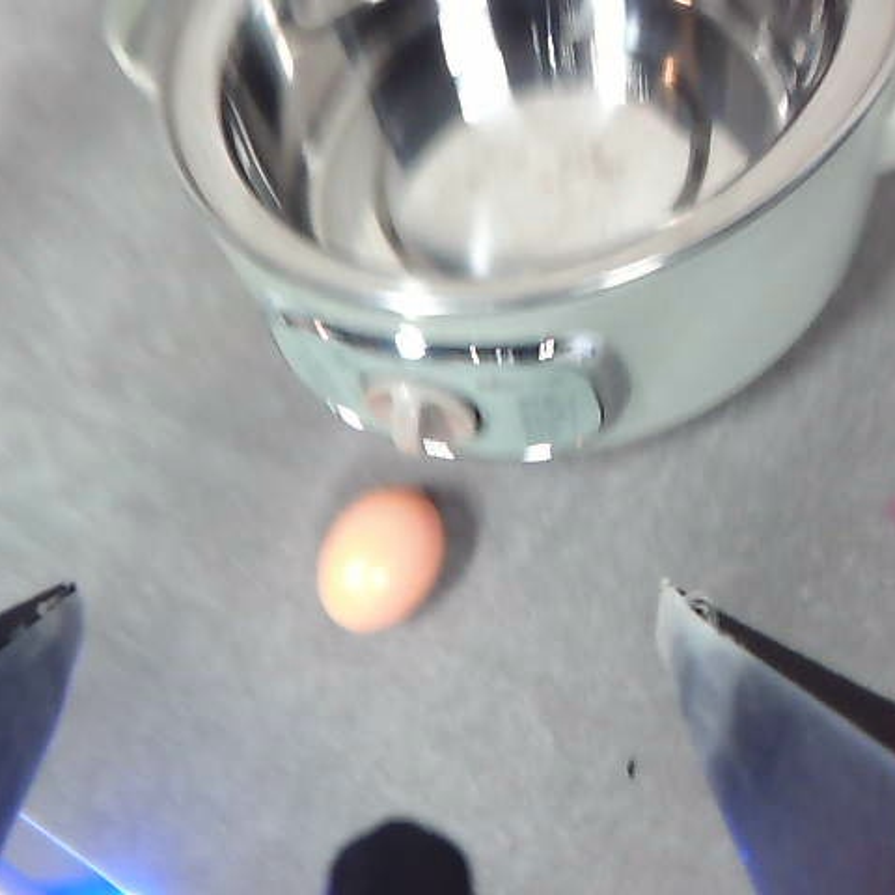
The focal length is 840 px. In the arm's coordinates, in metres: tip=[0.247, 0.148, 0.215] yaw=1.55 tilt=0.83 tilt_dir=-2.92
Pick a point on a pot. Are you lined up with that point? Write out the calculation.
Pot: pixel (526, 228)
Spot straight below the gripper: (526, 735)
Error right in the picture ~ 0.017 m
Error up in the picture ~ 0.201 m
Picture right, in the arm's axes = (cos(yaw), sin(yaw)) = (cos(1.55), sin(1.55)) = (0.021, 1.000)
Picture up, in the arm's axes = (-sin(yaw), cos(yaw)) = (-1.000, 0.021)
Move = error right * picture right + error up * picture up = 0.017 * (0.021, 1.000) + 0.201 * (-1.000, 0.021) = (-0.201, 0.021) m
New position = tip + move = (0.247, 0.148) + (-0.201, 0.021) = (0.046, 0.169) m
Length of the move = sqrt((-0.201)**2 + 0.021**2) = 0.202 m
Lined up (within 0.02 m)? 0.202 >= 0.02, so no
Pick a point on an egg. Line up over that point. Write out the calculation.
Egg: pixel (381, 560)
Spot straight below the gripper: (526, 735)
Error right in the picture ~ -0.045 m
Error up in the picture ~ 0.059 m
Picture right, in the arm's axes = (cos(yaw), sin(yaw)) = (cos(1.55), sin(1.55)) = (0.021, 1.000)
Picture up, in the arm's axes = (-sin(yaw), cos(yaw)) = (-1.000, 0.021)
Move = error right * picture right + error up * picture up = -0.045 * (0.021, 1.000) + 0.059 * (-1.000, 0.021) = (-0.060, -0.044) m
New position = tip + move = (0.247, 0.148) + (-0.060, -0.044) = (0.187, 0.104) m
Length of the move = sqrt((-0.060)**2 + (-0.044)**2) = 0.074 m
Lined up before the move (within 0.02 m)? 0.074 >= 0.02, so no
